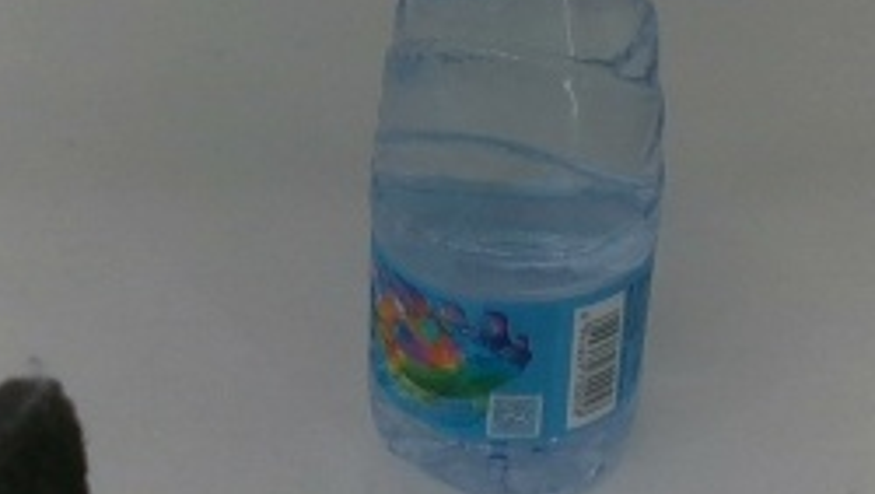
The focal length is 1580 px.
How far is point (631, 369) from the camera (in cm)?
36.3
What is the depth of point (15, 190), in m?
0.478
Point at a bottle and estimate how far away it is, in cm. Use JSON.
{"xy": [516, 141], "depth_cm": 32.6}
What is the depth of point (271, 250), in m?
0.457
